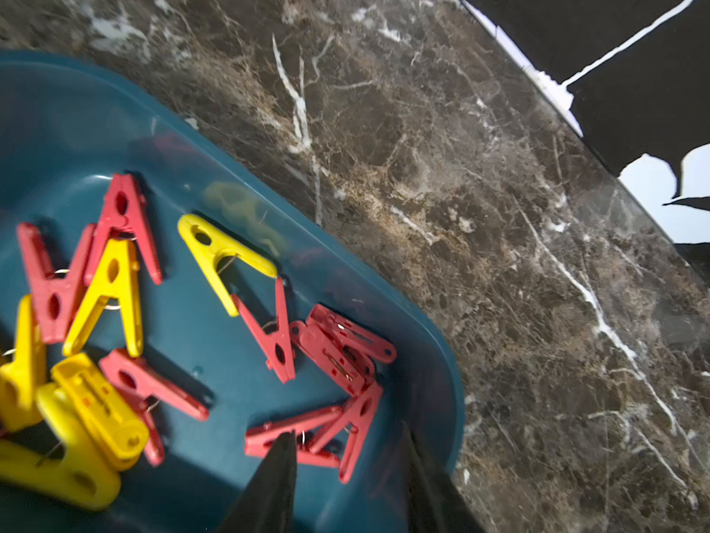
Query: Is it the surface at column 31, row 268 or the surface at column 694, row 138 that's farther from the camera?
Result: Probably the surface at column 694, row 138.
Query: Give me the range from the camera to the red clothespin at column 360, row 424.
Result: The red clothespin at column 360, row 424 sits about 17.9cm away.
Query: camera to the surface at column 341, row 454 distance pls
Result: Roughly 18.0cm from the viewpoint.
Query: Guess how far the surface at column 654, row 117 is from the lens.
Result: The surface at column 654, row 117 sits about 31.1cm away.
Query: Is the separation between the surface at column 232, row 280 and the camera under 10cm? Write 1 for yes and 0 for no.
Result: 0
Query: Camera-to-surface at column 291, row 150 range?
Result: It's 20.6cm away.
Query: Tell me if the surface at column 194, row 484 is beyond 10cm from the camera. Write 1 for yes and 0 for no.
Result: 1
